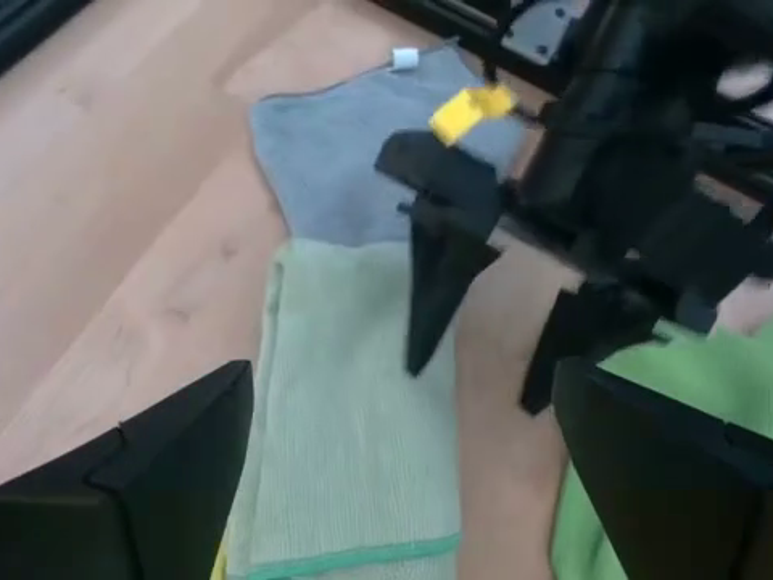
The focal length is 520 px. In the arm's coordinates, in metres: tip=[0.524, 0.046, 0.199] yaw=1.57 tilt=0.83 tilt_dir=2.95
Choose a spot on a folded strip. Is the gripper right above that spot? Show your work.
Folded strip: pixel (355, 422)
Spot straight below the gripper: (313, 481)
Error right in the picture ≈ 0.020 m
Error up in the picture ≈ 0.029 m
Picture right, in the arm's axes = (cos(yaw), sin(yaw)) = (cos(1.57), sin(1.57)) = (0.001, 1.000)
Picture up, in the arm's axes = (-sin(yaw), cos(yaw)) = (-1.000, 0.001)
Move = error right × picture right + error up × picture up = 0.020 × (0.001, 1.000) + 0.029 × (-1.000, 0.001) = (-0.029, 0.020) m
Target = tip + move = (0.524, 0.046) + (-0.029, 0.020) = (0.495, 0.066) m
Distance to move = √((-0.029)² + 0.020²) = 0.035 m
Lined up (within 0.02 m)? 0.035 ≥ 0.02, so no
